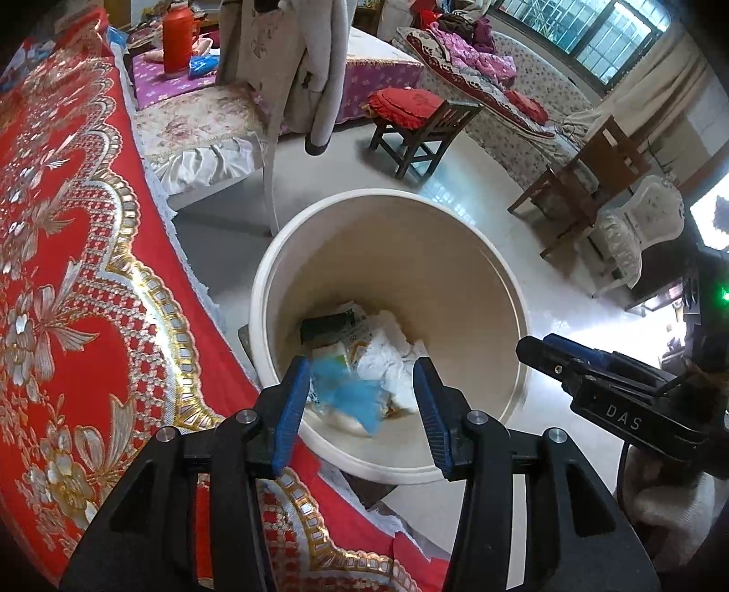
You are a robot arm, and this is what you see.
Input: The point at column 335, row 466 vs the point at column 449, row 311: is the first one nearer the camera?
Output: Yep.
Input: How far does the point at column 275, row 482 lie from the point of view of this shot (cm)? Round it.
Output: I'd say 11 centimeters.
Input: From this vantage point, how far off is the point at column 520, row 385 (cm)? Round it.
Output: The camera is 23 centimeters from the point at column 520, row 385.
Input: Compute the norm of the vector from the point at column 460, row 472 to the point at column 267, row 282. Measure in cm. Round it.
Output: Roughly 18 centimeters in a straight line.
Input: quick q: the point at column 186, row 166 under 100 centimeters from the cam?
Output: Yep.
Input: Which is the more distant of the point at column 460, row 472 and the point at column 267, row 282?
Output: The point at column 267, row 282 is farther.
